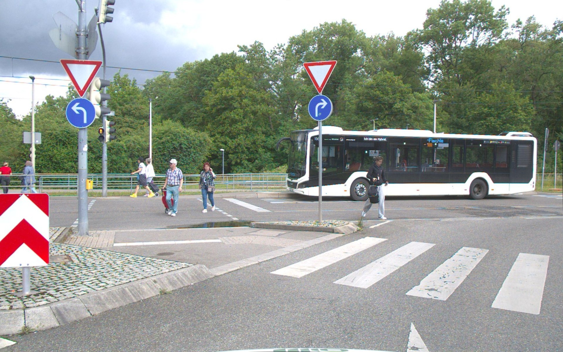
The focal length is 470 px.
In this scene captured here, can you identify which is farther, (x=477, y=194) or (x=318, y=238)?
(x=477, y=194)

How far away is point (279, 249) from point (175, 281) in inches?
117

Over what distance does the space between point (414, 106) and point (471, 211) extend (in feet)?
107

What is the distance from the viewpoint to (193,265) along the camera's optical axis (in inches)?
263

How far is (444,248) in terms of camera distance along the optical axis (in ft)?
29.8

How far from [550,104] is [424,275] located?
68.6 m

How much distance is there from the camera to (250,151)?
6170 cm

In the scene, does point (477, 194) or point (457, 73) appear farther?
point (457, 73)

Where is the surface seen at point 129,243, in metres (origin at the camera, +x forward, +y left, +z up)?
(9.03, 2.99, -1.28)

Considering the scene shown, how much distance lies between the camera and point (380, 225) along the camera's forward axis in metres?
12.1

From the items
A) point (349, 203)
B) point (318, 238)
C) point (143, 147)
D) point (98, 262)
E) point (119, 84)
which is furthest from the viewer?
point (119, 84)

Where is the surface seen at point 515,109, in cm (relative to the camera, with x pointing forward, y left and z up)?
(5338, -2592, 683)

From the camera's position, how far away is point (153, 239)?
31.2 feet

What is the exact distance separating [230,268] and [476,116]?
54.4 metres

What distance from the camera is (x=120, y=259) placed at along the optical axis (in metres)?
6.91

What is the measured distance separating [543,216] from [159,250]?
12139 millimetres

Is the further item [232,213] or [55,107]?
[55,107]

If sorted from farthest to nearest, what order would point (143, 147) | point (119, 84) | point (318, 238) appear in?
point (119, 84), point (143, 147), point (318, 238)

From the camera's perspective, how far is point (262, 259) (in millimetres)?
7719

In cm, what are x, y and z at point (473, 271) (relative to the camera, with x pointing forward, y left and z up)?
(709, -280, -140)

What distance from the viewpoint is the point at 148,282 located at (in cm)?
570

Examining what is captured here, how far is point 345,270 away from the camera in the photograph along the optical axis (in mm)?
7130

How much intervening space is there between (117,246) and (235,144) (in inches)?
2031
